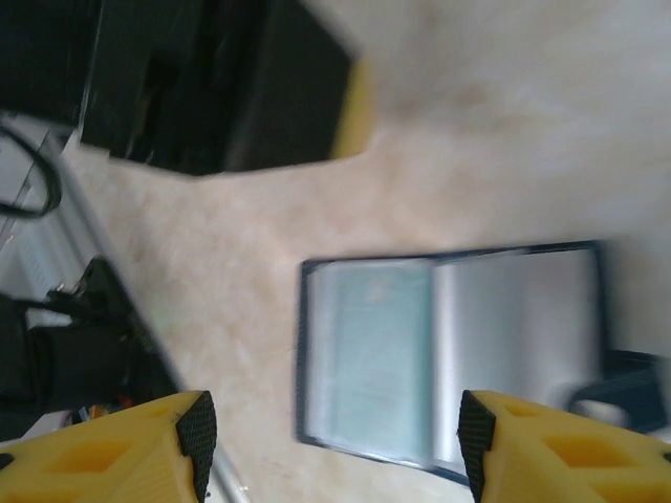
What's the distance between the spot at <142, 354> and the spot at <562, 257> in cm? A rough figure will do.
30
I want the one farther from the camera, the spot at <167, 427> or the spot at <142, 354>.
spot at <142, 354>
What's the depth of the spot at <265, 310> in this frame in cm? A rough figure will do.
27
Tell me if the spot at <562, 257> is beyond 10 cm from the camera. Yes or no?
yes
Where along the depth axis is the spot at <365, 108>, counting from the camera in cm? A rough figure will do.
15
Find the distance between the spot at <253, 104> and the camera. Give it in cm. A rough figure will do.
12
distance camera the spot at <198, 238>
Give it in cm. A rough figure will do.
31
